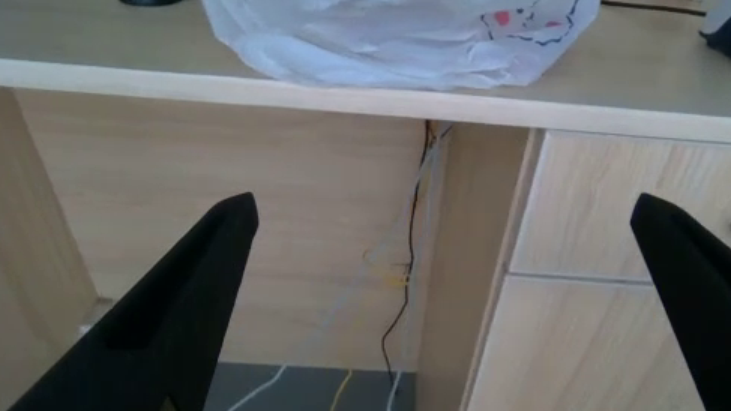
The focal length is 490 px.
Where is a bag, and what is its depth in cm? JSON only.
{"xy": [440, 18], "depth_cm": 26.8}
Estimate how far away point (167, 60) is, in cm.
30.4
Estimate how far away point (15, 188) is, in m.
0.790
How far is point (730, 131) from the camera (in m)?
0.308
